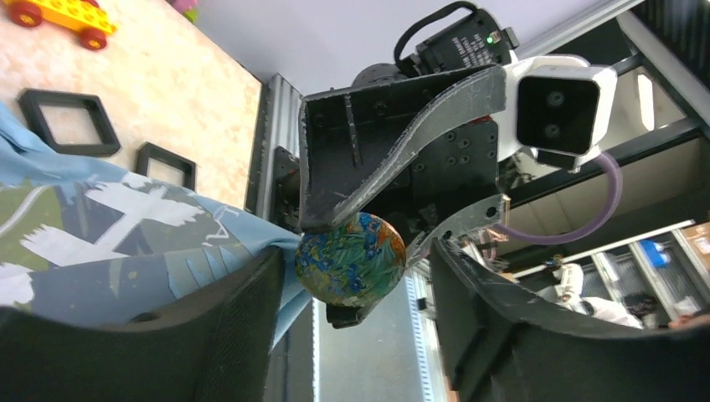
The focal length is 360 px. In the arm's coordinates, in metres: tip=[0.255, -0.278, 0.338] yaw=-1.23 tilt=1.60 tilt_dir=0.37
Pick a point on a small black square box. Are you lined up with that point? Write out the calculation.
Small black square box: pixel (35, 98)
Where the gripper would land if lowered straight down: (360, 248)
Gap right in the picture ≈ -0.154 m
Gap up in the picture ≈ 0.237 m
Picture right, in the arm's axes = (cos(yaw), sin(yaw)) = (cos(-1.23), sin(-1.23)) = (0.334, -0.942)
Picture up, in the arm's axes = (-sin(yaw), cos(yaw)) = (0.942, 0.334)
Move = gap right × picture right + gap up × picture up = -0.154 × (0.334, -0.942) + 0.237 × (0.942, 0.334) = (0.172, 0.224) m
New position = tip + move = (0.255, -0.278) + (0.172, 0.224) = (0.427, -0.054) m
Length of the move = √(0.172² + 0.224²) = 0.282 m
Lined up (within 0.02 m)? 0.282 ≥ 0.02, so no
